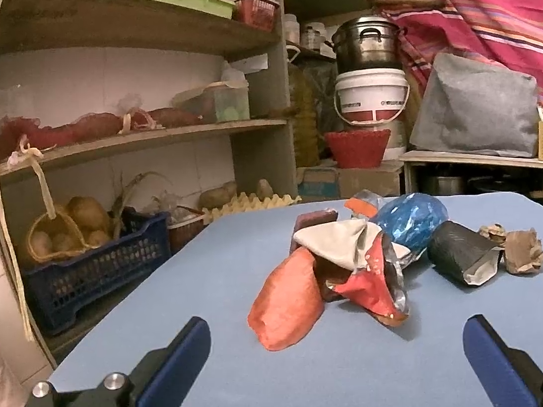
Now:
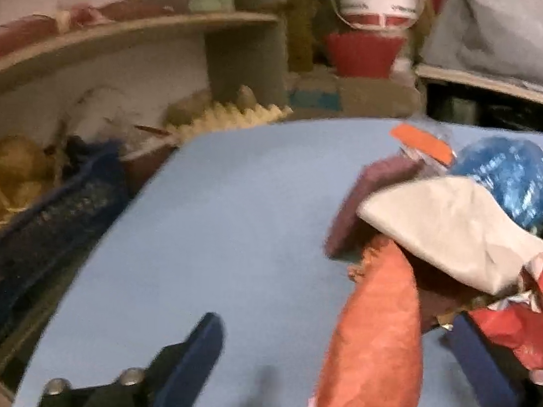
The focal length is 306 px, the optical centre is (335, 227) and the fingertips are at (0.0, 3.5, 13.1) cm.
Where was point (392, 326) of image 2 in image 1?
[297, 281]
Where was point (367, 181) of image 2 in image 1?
[298, 222]
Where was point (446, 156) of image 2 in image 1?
[371, 216]
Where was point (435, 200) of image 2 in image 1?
[335, 229]
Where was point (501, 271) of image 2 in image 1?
[364, 259]
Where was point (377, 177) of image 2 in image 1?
[303, 220]
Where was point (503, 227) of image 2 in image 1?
[369, 238]
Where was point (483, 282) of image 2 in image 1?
[350, 264]
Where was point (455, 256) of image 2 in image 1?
[336, 253]
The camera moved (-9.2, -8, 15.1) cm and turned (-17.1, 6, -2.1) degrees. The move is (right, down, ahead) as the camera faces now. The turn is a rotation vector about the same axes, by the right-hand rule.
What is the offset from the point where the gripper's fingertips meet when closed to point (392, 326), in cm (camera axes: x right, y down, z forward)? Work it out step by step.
In image 1: (297, 281)
Lens distortion: small
Corrected for the turn = (297, 281) rotated by (17.1, -6, 2.1) degrees = (264, 187)
Disparity in y = 187 − 326 = -139 px
Pixels from centre = 187 − 227 = -40 px
Depth = (focal length × move down − pixels from centre × move ahead) ÷ disparity = (306 × (-8) − (-40) × 15.1) ÷ (-139) = (-2448 − (-604)) ÷ (-139) = -1844 ÷ (-139) = 13.3 cm
Right of the camera ≈ 2.6 cm
Down from the camera ≈ 4.5 cm
From the fingertips = (right, down, depth) − fingertips = (2.6, 4.5, 13.3) − (0.0, 3.5, 13.1) = (2.6, 1.0, 0.2) cm
Between the fingers? maybe
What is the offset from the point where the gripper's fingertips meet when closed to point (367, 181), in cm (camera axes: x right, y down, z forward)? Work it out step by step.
In image 1: (298, 222)
Lens distortion: small
Corrected for the turn = (298, 222) rotated by (17.1, -6, 2.1) degrees = (264, 124)
Disparity in x = 264 − 367 = -103 px
Pixels from centre = 264 − 335 = -71 px
Depth = (focal length × move right − pixels from centre × move ahead) ÷ disparity = (306 × (-9.2) − (-71) × 15.1) ÷ (-103) = (-2815.2 − (-1072.1)) ÷ (-103) = -1743.1 ÷ (-103) = 16.9 cm
Right of the camera = (x − centre x) × depth ÷ focal length = (367 − 335) × 16.9 ÷ 306 = 1.8 cm
Down from the camera = (y − centre y) × depth ÷ focal length = (181 − 227) × 16.9 ÷ 306 = -2.5 cm
From the fingertips = (right, down, depth) − fingertips = (1.8, -2.5, 16.9) − (0.0, 3.5, 13.1) = (1.8, -6.0, 3.8) cm
Between the fingers? no
